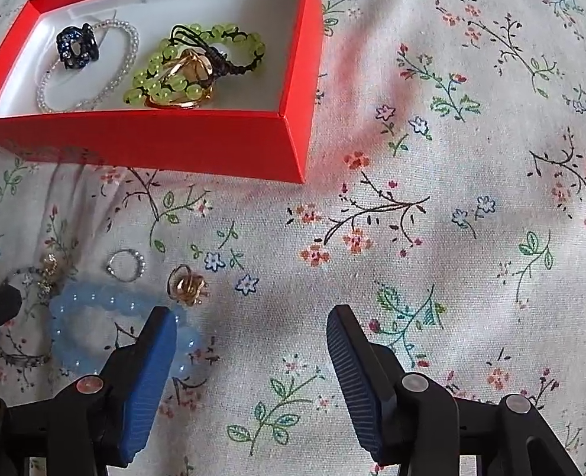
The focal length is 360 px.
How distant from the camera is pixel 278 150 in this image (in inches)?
5.00

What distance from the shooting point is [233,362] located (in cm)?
14.3

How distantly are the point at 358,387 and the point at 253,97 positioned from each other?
101mm

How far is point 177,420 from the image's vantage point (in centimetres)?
13.7

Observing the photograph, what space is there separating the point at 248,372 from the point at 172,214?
7.7 cm

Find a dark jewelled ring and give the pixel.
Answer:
(78, 47)

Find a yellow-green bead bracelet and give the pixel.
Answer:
(192, 42)

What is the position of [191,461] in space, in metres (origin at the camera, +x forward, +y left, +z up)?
(0.129, 0.040, -0.095)

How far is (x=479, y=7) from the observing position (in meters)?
0.17

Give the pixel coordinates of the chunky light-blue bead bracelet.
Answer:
(86, 308)

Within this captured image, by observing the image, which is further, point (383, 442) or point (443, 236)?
point (443, 236)

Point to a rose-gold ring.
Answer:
[187,285]

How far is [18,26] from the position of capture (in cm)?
14.4

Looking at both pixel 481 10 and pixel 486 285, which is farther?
pixel 481 10

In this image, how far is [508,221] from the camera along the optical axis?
143mm

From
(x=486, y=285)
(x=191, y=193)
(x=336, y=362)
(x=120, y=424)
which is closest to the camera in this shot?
(x=120, y=424)

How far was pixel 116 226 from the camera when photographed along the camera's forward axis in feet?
0.52

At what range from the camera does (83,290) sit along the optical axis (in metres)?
0.15

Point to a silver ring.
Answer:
[125, 265]

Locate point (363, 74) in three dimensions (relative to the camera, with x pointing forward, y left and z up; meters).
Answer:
(0.166, -0.037, 0.080)

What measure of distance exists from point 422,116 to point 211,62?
9.8 cm

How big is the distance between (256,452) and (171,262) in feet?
0.30

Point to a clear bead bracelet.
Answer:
(62, 102)
